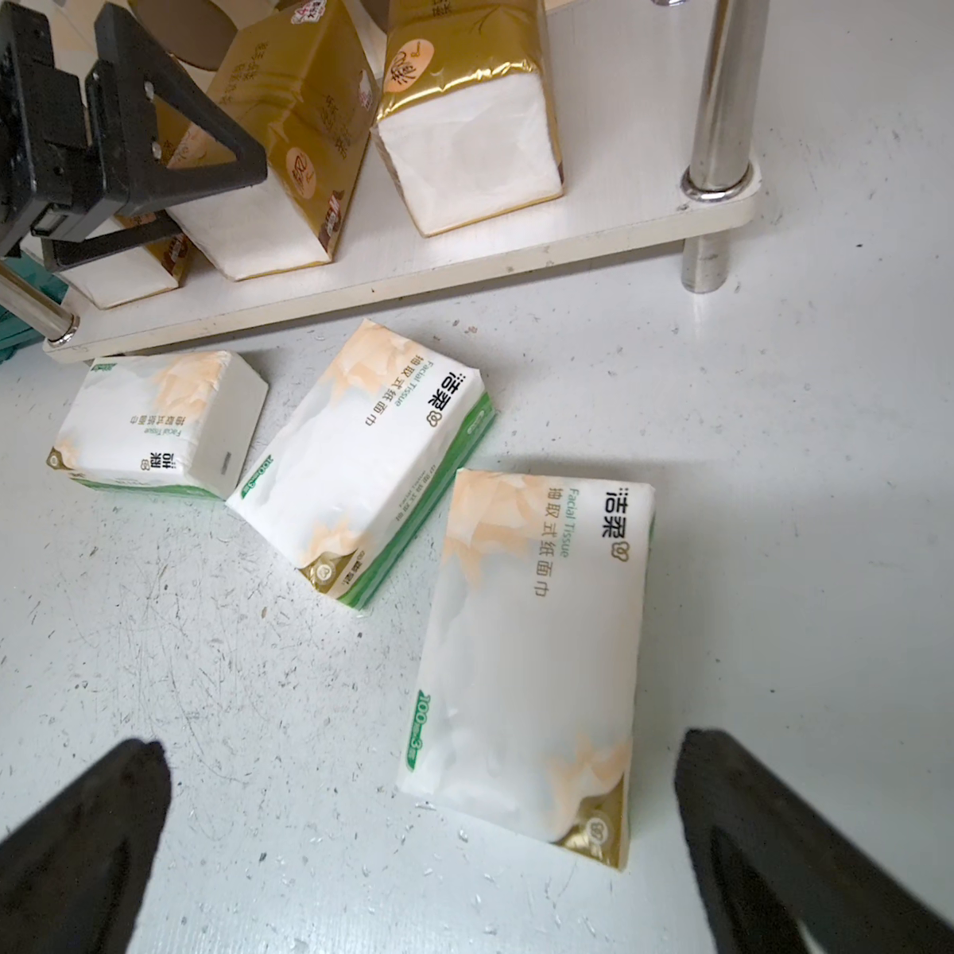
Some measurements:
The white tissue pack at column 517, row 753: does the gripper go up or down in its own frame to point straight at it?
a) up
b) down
b
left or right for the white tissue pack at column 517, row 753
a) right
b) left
a
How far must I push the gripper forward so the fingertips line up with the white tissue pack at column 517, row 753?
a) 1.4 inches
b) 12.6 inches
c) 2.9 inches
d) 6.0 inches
c
